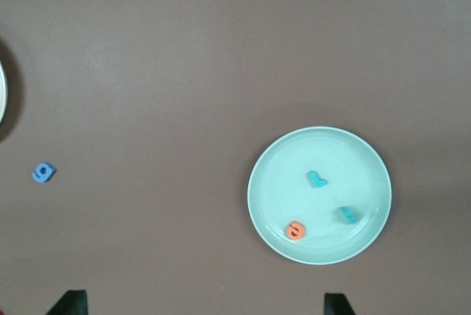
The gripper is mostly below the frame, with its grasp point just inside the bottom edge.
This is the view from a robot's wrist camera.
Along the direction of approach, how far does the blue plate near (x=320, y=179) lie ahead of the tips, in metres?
about 0.408 m
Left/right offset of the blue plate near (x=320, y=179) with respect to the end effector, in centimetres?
13.4 cm right
